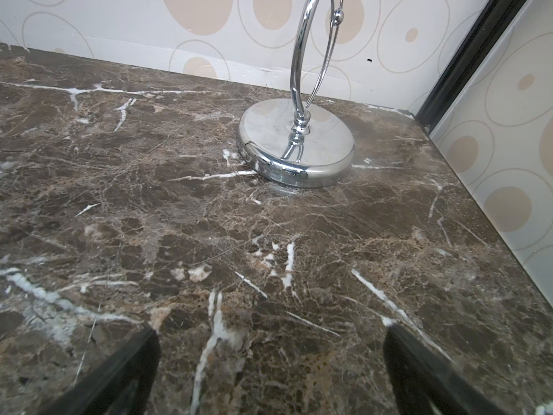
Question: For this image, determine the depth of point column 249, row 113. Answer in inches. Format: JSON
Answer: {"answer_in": 11.3}

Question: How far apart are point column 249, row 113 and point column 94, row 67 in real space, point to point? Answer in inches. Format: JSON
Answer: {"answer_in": 9.8}

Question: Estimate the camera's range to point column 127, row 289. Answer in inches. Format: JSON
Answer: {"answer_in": 6.2}

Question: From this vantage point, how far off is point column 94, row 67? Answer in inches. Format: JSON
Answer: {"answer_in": 13.0}

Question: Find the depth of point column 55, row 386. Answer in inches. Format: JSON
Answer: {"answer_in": 4.8}

